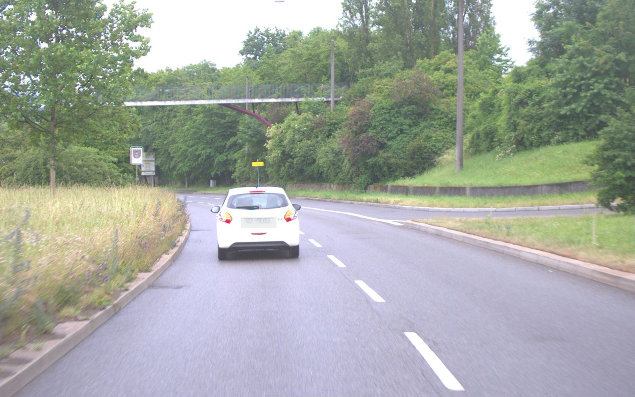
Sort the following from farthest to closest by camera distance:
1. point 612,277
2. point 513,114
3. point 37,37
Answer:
point 513,114 > point 37,37 > point 612,277

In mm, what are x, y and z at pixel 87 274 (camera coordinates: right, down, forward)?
(-2784, 971, 13834)

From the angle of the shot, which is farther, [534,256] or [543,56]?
[543,56]

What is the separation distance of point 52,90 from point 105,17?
12.7 ft

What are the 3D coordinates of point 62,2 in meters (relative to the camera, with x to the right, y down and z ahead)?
(-8.84, -6.68, 39.64)

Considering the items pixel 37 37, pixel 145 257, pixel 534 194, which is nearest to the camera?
pixel 145 257

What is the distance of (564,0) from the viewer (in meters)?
59.0

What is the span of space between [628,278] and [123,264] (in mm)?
6736

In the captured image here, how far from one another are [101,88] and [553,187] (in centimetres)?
1791

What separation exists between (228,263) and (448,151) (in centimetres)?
4450

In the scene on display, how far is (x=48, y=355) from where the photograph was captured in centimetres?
954

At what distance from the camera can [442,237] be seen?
2747 centimetres

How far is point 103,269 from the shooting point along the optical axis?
14.1 meters

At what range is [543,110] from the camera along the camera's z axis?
53252 mm

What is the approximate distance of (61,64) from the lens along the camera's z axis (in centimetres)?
3761

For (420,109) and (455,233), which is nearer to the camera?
(455,233)

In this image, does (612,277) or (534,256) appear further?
(534,256)

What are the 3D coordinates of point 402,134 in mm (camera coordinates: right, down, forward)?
(5173, -3538, 67237)

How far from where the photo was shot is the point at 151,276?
17.5m

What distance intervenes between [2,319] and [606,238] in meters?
13.3

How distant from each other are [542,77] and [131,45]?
2378 cm

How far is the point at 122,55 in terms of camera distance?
38.6m

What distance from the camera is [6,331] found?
9999mm
